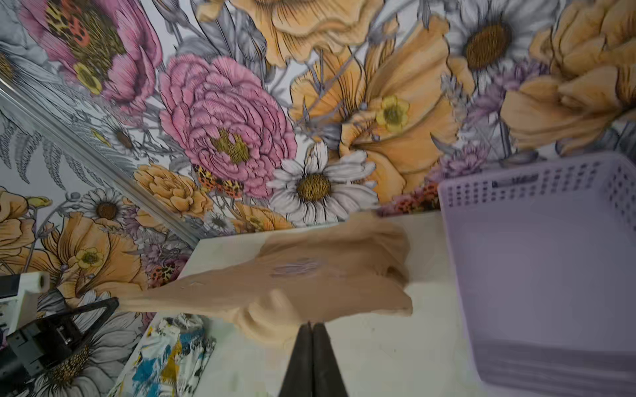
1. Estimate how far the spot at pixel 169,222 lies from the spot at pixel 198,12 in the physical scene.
around 72.1 cm
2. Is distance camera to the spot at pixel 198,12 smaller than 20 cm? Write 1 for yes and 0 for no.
0
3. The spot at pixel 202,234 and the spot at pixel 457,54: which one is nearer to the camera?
the spot at pixel 457,54
